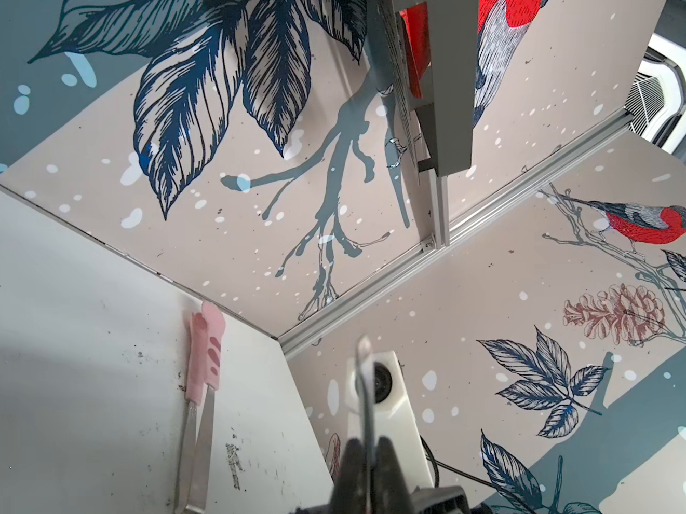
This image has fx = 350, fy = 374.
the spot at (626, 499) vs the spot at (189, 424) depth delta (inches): 7.1
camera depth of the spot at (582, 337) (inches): 25.0
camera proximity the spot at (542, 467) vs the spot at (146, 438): spot at (146, 438)
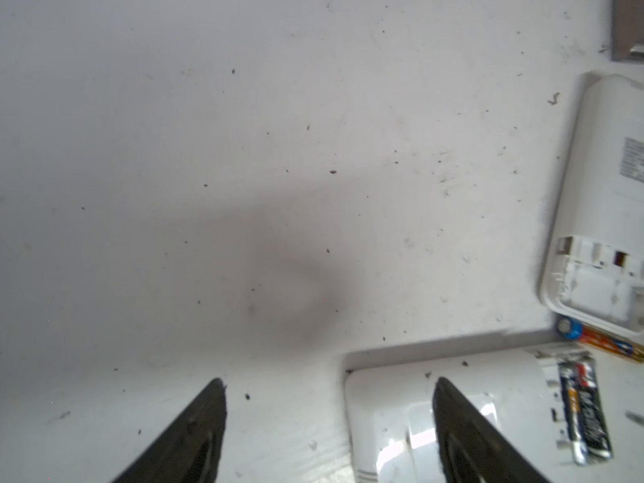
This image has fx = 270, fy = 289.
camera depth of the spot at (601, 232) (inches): 5.3
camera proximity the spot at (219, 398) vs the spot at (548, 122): spot at (219, 398)
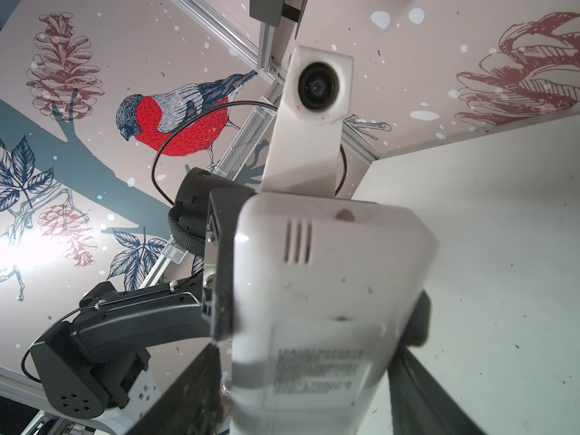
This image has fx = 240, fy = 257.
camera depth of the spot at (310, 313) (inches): 2.5
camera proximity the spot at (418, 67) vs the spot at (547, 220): spot at (547, 220)
